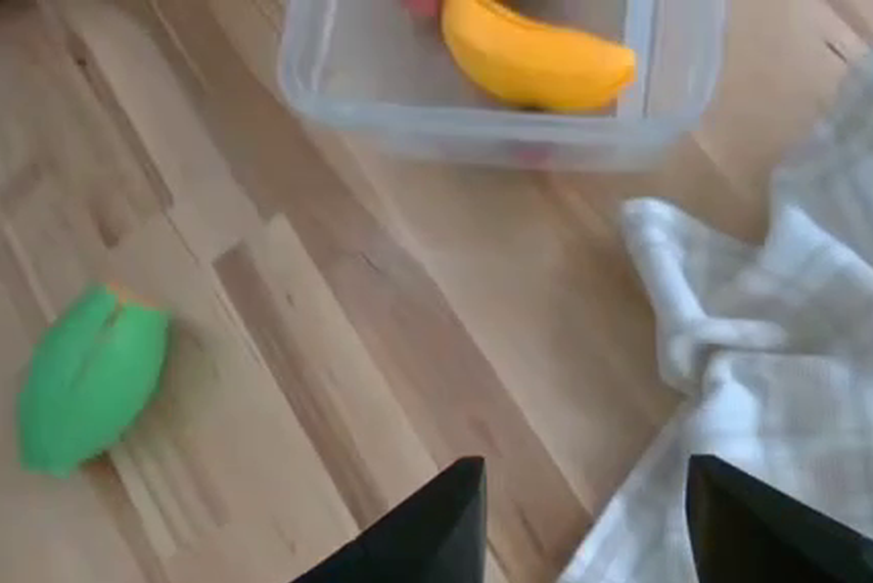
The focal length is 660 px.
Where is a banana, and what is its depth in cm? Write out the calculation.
Location: (544, 68)
Edges: (444, 31), (619, 93)
Span in the image = sqrt((619 - 444)**2 + (93 - 31)**2) = 186 px
Real span ~ 8.3 cm
Depth = focal length * real span / span in the image = 660 * 8.3 / 186 = 29.5 cm
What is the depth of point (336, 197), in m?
0.320
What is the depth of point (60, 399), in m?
0.275
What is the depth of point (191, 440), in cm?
30.8
